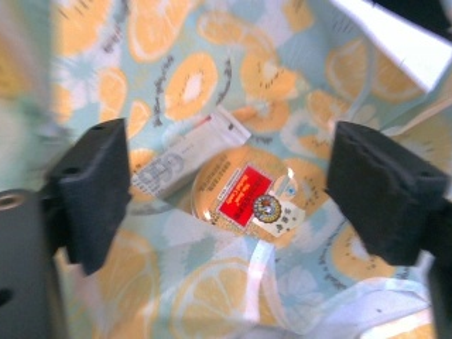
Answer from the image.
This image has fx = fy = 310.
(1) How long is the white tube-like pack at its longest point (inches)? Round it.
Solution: 3 inches
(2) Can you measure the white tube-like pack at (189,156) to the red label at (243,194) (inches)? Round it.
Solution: 2 inches
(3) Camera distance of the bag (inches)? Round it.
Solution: 8 inches
